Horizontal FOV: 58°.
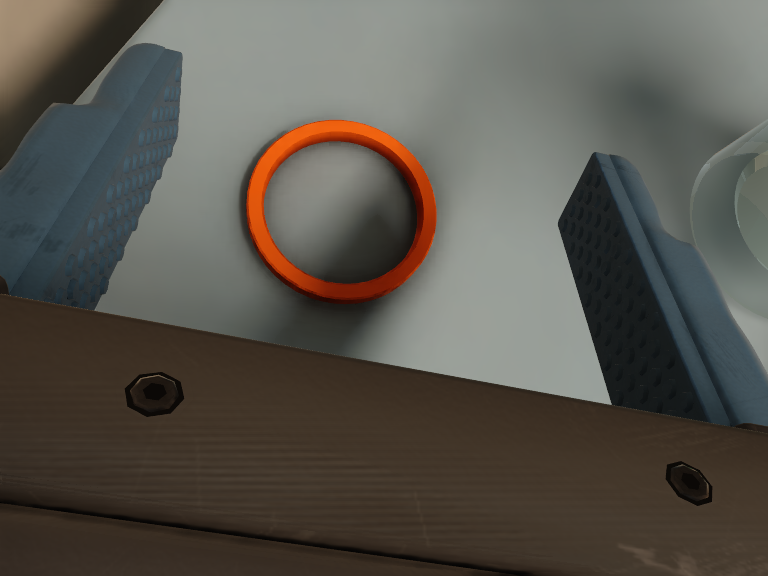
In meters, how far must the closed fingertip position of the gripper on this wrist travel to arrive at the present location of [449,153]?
0.07

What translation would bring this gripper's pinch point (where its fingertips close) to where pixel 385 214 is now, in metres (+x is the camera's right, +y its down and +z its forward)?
(0.000, 0.009, 0.059)

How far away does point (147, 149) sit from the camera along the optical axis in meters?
0.12

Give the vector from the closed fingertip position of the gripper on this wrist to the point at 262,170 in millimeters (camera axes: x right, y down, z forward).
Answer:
(-35, -2, 48)

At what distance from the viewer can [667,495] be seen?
65 millimetres

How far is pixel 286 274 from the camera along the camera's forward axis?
7.52 inches

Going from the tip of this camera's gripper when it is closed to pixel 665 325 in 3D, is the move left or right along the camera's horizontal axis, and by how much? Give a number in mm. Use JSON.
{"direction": "right", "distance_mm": 44}

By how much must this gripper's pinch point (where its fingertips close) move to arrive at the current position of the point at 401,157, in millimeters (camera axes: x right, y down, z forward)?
(5, -8, 58)

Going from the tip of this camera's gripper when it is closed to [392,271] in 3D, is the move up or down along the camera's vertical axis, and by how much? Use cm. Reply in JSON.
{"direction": "down", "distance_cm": 2.6}

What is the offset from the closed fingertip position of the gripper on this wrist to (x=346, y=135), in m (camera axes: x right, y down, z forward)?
(-0.012, -0.014, 0.057)

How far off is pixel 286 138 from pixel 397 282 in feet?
0.17

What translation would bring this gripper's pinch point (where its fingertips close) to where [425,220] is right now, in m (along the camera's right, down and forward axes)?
(0.012, 0.011, 0.054)

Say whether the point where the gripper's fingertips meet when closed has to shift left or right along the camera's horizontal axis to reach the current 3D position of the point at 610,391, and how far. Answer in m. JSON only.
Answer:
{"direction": "right", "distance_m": 0.039}

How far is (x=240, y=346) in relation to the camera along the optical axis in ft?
0.22

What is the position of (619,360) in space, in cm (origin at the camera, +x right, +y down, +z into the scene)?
(4.1, 1.3, 12.1)

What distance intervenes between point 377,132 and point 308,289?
53mm

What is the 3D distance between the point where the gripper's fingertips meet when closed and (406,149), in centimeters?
6.0

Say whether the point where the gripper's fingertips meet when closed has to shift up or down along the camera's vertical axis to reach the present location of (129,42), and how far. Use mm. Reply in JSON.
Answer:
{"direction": "up", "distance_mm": 42}

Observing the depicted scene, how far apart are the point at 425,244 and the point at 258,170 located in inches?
2.05

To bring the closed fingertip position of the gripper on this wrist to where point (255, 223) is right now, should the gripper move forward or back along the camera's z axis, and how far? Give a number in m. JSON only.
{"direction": "forward", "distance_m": 0.043}
